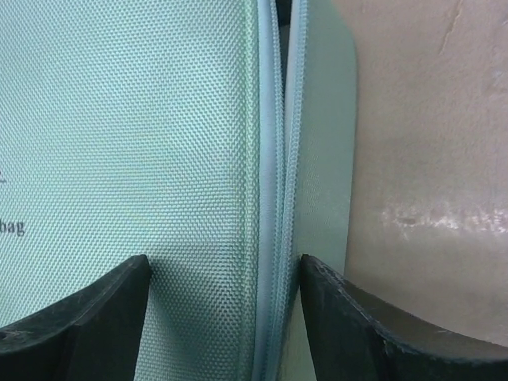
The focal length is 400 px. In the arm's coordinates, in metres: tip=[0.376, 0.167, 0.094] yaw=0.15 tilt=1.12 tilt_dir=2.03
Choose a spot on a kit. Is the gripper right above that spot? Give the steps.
Kit: pixel (99, 122)
Going straight down, the gripper lands at: (223, 265)
Error right in the image ≈ -0.041 m
Error up in the image ≈ 0.056 m
Image right, in the arm's axes = (cos(yaw), sin(yaw)) = (cos(0.15), sin(0.15)) = (0.989, 0.149)
Image up, in the arm's axes = (-sin(yaw), cos(yaw)) = (-0.149, 0.989)
Move = error right × image right + error up × image up = -0.041 × (0.989, 0.149) + 0.056 × (-0.149, 0.989) = (-0.049, 0.049) m
Target = tip + move = (0.376, 0.167) + (-0.049, 0.049) = (0.327, 0.216) m
Distance to move = √((-0.049)² + 0.049²) = 0.069 m
Lined up (within 0.02 m)? 0.069 ≥ 0.02, so no
